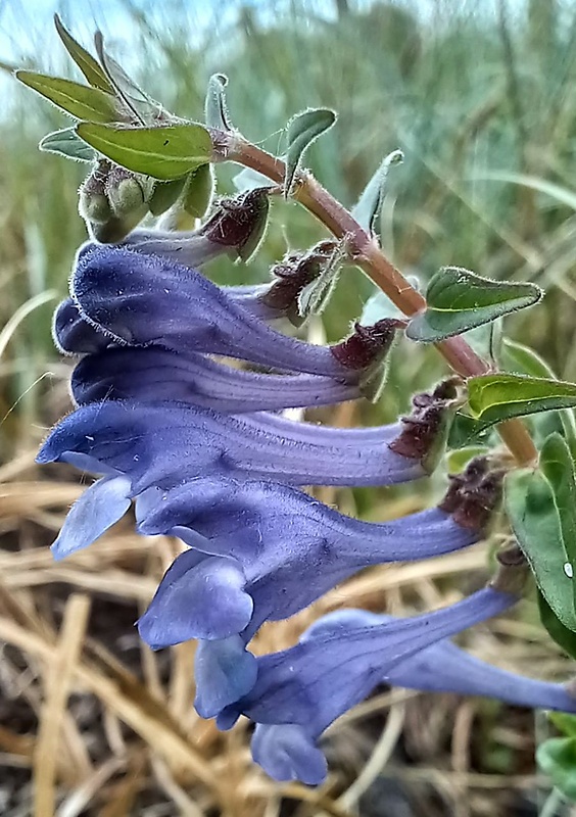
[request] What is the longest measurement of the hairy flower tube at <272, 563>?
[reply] 0.022 m.
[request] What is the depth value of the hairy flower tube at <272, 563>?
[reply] 0.087 m.
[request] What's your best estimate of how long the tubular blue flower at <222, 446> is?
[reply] 0.023 m.
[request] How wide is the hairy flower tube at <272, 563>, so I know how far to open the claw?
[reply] 0.008 m.
